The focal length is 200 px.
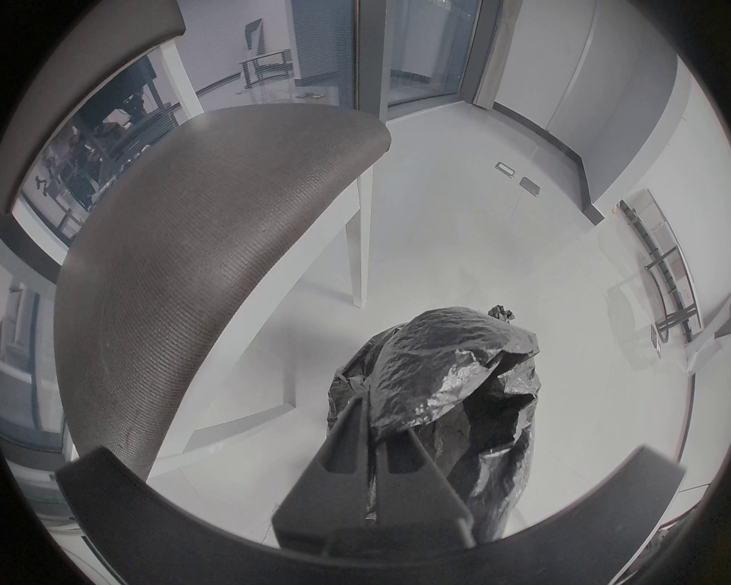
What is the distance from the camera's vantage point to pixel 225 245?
8.0 cm

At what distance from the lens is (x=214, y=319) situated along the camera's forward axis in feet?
0.264

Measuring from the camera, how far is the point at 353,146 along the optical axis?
118 millimetres

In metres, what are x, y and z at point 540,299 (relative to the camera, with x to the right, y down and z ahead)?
(0.624, 0.023, 0.561)

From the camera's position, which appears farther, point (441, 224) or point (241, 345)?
point (441, 224)

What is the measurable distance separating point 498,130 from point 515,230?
1232 millimetres

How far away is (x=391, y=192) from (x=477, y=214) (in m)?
0.356

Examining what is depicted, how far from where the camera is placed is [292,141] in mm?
113

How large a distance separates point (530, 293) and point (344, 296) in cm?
63.7

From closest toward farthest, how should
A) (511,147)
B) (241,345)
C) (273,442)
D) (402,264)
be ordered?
(241,345) < (273,442) < (402,264) < (511,147)

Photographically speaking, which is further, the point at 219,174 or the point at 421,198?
the point at 421,198

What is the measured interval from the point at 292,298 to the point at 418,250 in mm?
412

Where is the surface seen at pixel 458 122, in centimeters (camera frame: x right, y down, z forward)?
(68.7, -126.5, 108.1)

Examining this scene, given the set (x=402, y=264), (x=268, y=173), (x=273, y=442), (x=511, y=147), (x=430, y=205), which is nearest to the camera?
(x=268, y=173)

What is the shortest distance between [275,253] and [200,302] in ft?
0.147

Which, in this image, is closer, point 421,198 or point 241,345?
point 241,345

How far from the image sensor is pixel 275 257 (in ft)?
0.327

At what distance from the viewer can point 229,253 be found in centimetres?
8.1

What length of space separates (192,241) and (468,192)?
3.123 ft

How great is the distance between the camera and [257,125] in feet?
0.422

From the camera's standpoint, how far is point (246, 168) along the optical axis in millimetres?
100

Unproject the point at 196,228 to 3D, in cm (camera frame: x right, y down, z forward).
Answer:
(-8.9, -3.4, 8.2)

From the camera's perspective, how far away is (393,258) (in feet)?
1.967
